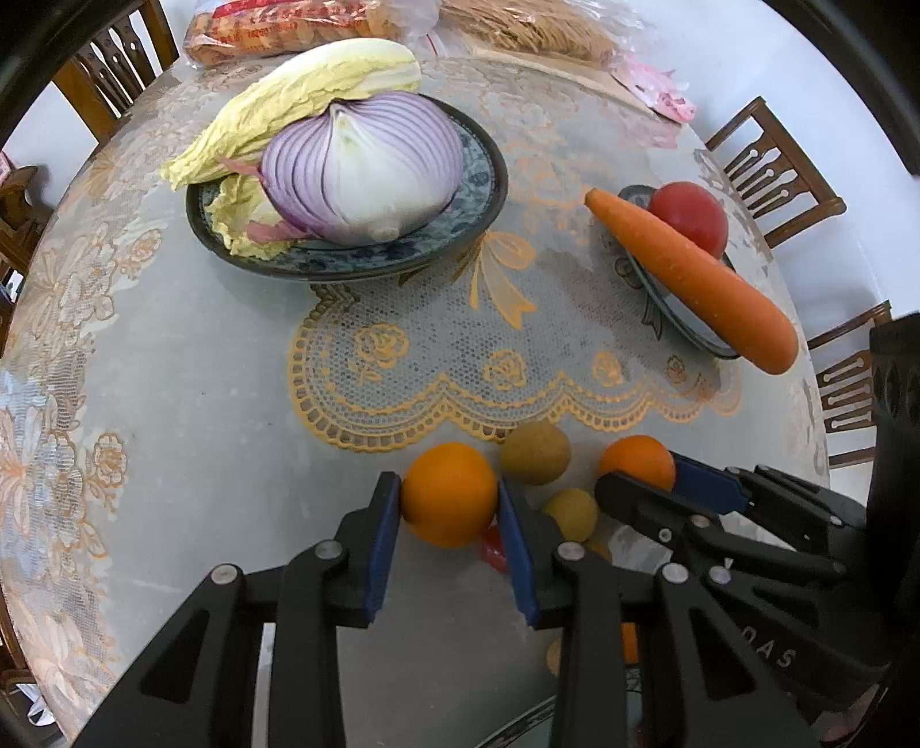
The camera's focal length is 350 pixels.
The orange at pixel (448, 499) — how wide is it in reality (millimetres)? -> That'd be about 33 mm.
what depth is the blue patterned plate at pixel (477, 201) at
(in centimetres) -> I'd estimate 16.5 cm.
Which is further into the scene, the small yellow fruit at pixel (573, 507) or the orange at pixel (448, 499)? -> That's the small yellow fruit.
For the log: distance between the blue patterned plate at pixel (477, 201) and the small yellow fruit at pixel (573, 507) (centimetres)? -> Approximately 15.4 cm.
